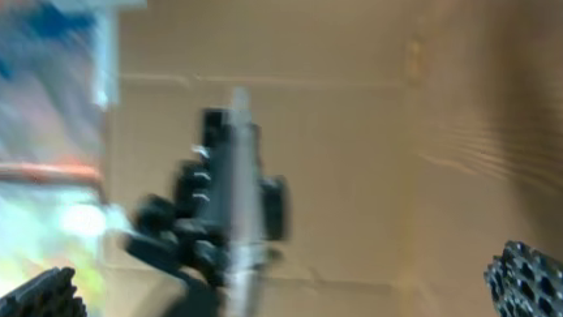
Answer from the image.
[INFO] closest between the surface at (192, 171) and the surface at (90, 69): surface at (192, 171)
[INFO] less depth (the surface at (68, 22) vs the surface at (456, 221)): surface at (456, 221)
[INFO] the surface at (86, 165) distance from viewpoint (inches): 32.3
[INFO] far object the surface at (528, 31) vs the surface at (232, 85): surface at (232, 85)
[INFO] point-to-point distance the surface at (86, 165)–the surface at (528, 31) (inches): 29.9
